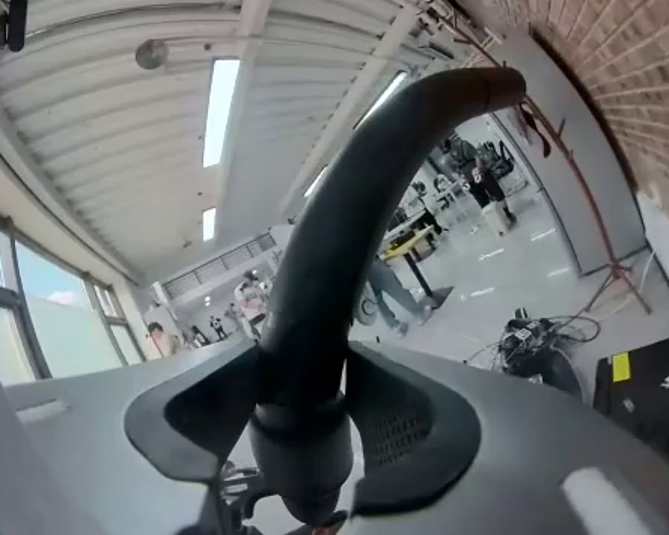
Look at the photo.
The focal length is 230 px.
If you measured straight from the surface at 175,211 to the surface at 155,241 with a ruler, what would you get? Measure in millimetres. About 867 mm
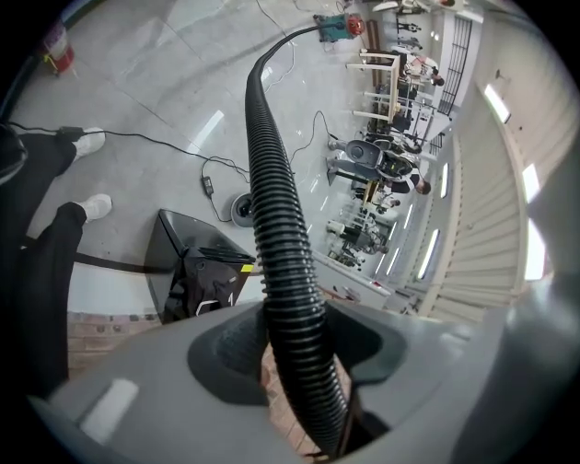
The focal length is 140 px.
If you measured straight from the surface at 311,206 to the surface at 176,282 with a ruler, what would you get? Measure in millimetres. About 2018 mm
